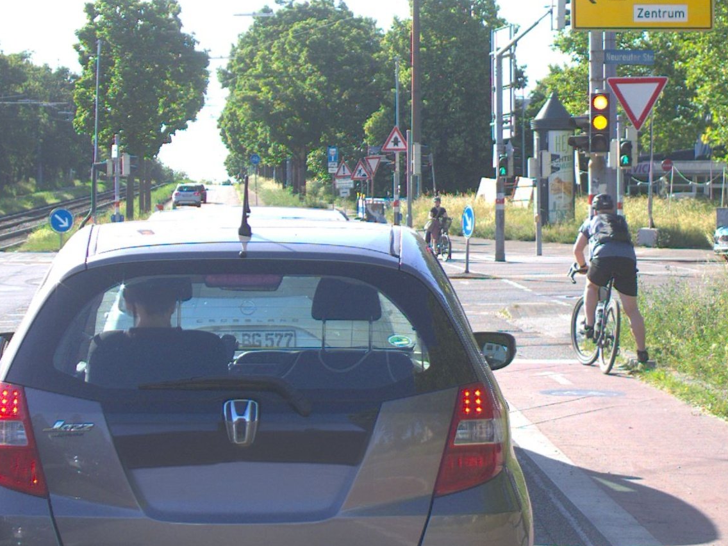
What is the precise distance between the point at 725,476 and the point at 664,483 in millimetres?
604

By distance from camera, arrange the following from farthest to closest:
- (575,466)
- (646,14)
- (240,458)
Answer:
(646,14) → (575,466) → (240,458)

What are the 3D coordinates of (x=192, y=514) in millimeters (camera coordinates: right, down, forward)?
(-463, 647, 5934)

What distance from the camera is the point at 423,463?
19.4ft

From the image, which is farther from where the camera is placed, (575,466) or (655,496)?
(575,466)

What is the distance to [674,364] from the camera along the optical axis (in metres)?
21.0

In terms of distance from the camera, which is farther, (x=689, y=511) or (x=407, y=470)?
(x=689, y=511)

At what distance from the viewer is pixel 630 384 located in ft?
64.8

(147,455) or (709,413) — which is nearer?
(147,455)

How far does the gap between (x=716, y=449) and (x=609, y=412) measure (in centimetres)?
273

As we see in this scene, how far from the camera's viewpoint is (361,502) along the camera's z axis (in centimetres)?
591

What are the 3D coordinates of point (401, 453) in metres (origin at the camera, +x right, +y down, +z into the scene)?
(0.10, 0.49, 5.98)

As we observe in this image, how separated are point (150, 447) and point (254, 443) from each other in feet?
0.92

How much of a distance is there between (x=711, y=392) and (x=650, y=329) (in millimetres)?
4642

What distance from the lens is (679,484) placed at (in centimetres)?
1283

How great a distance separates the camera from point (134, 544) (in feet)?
19.4

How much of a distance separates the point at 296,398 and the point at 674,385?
12666mm

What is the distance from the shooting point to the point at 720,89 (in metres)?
79.9

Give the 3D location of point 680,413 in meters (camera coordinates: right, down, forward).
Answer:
(2.47, 1.09, 17.20)

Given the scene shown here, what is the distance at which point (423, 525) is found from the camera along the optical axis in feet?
19.5

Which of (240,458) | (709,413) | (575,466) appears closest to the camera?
(240,458)

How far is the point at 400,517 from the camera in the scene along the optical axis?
19.5ft

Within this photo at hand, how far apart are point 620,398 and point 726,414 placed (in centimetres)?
154
